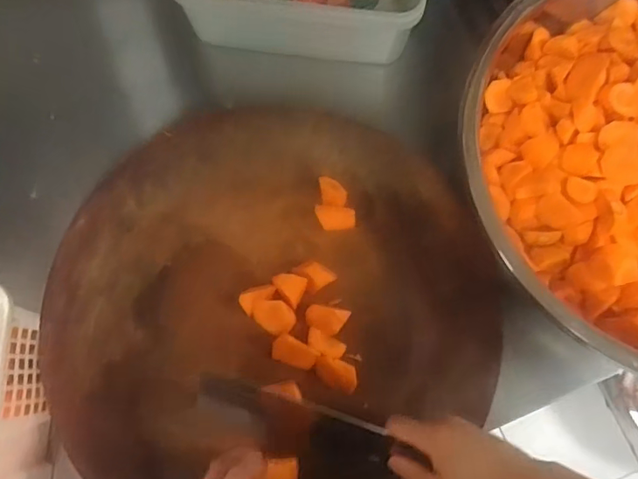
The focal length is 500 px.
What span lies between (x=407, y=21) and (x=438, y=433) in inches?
19.35

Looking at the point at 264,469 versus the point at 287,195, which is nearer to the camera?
the point at 264,469

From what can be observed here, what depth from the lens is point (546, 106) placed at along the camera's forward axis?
1.940 ft

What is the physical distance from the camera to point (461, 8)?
0.717 meters

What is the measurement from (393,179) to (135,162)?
11.76 inches

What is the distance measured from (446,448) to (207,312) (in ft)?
0.899

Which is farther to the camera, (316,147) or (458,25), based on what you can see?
(458,25)

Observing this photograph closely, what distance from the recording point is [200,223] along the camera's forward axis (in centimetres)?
56.4

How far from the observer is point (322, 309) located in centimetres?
51.5

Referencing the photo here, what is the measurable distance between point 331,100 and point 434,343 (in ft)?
1.404

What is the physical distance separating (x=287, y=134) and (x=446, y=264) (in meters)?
0.237

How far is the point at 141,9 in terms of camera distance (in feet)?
2.284

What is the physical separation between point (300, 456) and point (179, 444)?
12.1cm

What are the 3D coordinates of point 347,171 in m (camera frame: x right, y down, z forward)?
(0.033, -0.078, 0.575)

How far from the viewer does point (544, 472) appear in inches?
15.00

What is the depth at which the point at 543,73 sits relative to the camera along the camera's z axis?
598 millimetres

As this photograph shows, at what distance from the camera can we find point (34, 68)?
69.6 centimetres

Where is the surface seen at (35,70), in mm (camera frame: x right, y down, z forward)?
(-397, -237, 697)

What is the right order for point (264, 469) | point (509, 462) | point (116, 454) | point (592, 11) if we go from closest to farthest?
point (509, 462) < point (264, 469) < point (116, 454) < point (592, 11)

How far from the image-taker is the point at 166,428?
0.497 m

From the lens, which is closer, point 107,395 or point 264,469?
point 264,469

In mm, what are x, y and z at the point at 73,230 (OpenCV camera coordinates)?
(-274, -10, 556)

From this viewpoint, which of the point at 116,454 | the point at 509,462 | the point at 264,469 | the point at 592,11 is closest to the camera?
the point at 509,462
